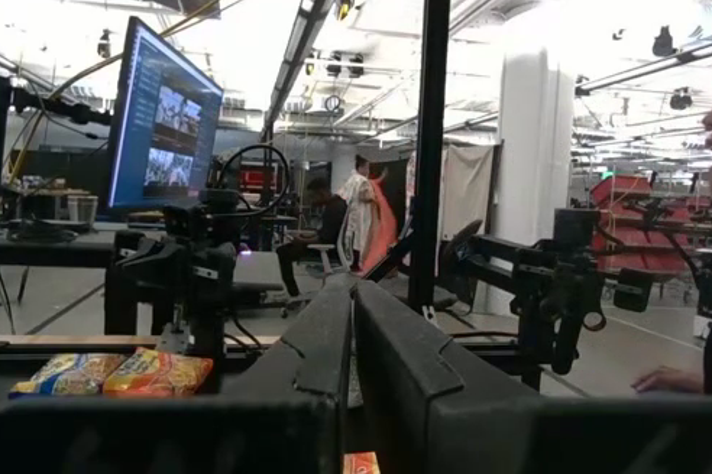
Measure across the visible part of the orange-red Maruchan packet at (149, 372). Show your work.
Physical span ≈ 12.6 cm
Opposite edges: (113, 372), (207, 372)
Span in the image = 207 − 113 = 94 px
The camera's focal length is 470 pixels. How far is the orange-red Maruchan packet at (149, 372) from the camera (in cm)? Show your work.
Distance = focal length × physical span / span in the image = 470 × 12.6 / 94 = 63.0 cm
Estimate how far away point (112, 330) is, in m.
1.139
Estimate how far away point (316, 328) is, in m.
0.079
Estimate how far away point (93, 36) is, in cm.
479.8
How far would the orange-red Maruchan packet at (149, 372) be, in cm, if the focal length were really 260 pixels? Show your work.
Distance = focal length × physical span / span in the image = 260 × 12.6 / 94 = 34.9 cm
